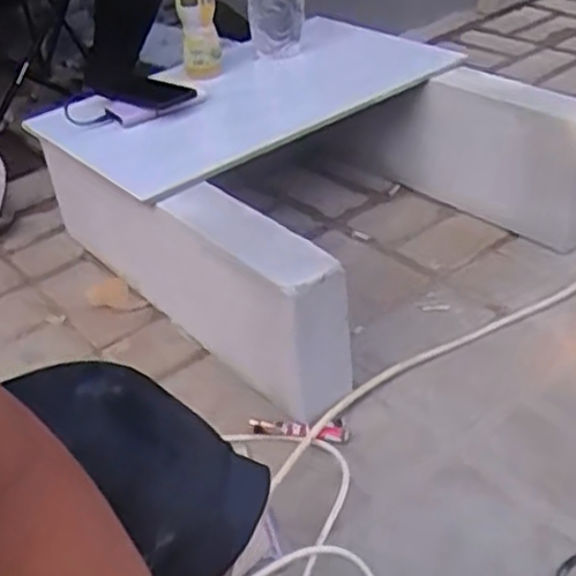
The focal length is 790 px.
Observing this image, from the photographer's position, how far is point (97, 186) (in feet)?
3.568

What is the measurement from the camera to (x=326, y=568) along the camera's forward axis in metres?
0.753

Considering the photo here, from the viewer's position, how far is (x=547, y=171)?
43.81 inches

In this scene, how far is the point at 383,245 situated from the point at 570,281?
0.882ft

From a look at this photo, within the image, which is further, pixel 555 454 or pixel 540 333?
pixel 540 333

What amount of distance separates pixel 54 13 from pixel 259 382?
3.909 ft

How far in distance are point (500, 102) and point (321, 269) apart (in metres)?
0.446

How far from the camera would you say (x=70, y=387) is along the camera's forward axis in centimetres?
38.6

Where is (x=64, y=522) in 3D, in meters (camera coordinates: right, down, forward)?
(-0.084, 0.087, 0.298)

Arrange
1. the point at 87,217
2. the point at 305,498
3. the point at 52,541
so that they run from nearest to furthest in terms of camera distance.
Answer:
the point at 52,541 < the point at 305,498 < the point at 87,217

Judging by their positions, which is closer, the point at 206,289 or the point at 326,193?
the point at 206,289

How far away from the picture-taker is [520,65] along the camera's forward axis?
5.736ft

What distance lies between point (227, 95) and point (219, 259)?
0.390 meters

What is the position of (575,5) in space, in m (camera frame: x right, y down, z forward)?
(0.669, -0.660, 1.851)

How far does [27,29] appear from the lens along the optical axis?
70.81 inches

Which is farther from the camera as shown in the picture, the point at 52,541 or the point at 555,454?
the point at 555,454

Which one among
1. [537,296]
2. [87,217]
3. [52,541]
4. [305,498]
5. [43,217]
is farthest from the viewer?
[43,217]

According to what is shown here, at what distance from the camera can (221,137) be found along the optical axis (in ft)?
3.614

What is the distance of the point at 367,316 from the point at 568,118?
36.9cm

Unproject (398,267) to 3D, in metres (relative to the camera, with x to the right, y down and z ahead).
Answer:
(0.158, -0.031, 1.146)

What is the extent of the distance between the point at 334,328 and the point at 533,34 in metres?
1.259

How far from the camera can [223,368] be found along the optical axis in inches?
39.40

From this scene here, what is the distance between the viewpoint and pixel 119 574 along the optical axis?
1.004 ft
